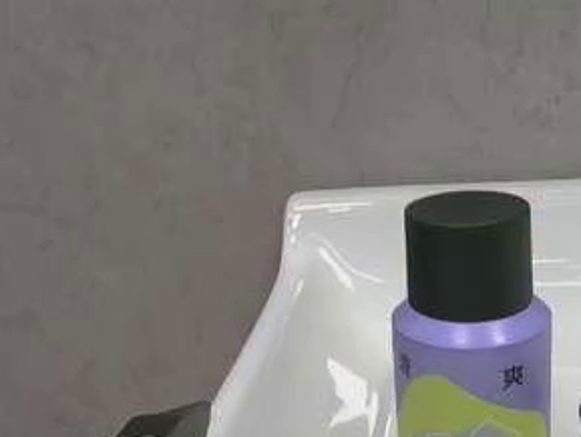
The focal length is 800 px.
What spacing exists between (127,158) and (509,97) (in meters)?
0.218

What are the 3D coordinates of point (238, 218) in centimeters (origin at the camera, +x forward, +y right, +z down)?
(46.4, -3.0, 0.0)

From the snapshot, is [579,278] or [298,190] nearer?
[579,278]

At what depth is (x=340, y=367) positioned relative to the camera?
14.39 inches

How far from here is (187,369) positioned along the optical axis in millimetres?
501

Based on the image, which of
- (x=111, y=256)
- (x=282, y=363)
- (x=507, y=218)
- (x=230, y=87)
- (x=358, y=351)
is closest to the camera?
(x=507, y=218)

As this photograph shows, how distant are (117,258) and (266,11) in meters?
0.174

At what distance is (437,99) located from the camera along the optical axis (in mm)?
422

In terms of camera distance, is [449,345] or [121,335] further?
[121,335]

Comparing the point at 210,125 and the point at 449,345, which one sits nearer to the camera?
the point at 449,345

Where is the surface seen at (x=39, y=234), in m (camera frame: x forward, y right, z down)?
(0.490, -0.151, 0.010)

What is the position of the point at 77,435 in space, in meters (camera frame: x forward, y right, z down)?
(0.530, -0.140, 0.144)

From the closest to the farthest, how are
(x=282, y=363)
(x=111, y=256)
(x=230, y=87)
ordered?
(x=282, y=363) < (x=230, y=87) < (x=111, y=256)

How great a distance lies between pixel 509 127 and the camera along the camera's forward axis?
0.420 meters

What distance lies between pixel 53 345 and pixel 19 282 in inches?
1.78

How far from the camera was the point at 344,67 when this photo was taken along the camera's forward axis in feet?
1.398

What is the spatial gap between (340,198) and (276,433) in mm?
163

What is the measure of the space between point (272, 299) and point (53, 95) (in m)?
0.190

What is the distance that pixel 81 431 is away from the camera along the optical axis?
529 millimetres

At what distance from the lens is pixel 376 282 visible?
406 millimetres

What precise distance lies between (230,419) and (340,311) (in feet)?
0.406

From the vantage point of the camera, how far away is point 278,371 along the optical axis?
1.059ft

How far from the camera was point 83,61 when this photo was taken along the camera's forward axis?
0.452 meters
